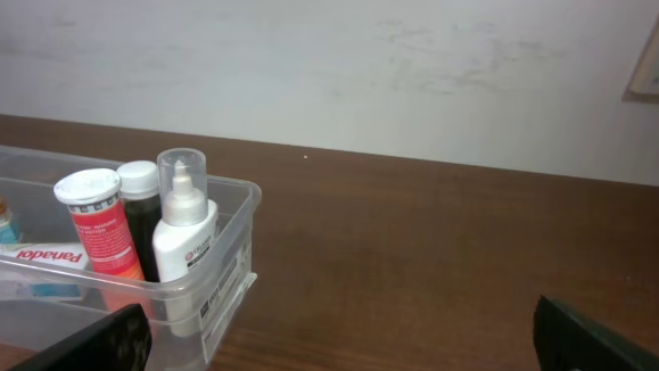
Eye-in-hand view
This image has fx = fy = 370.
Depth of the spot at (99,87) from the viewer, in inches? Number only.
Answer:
25.5
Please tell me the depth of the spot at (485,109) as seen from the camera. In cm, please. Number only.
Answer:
57.5
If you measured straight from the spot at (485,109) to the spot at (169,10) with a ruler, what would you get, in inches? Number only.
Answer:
20.4
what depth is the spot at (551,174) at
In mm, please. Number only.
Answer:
601
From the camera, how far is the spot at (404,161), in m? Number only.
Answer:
0.611
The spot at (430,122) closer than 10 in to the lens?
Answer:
no
